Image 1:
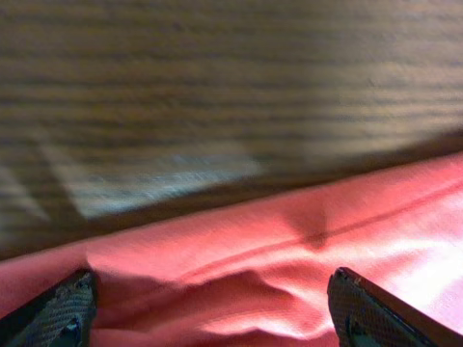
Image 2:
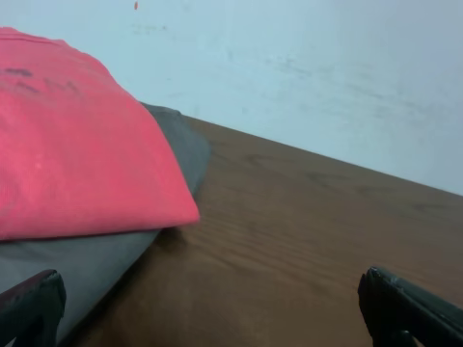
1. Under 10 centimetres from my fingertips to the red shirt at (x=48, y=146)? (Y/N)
N.
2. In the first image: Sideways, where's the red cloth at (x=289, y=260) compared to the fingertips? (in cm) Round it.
right 3
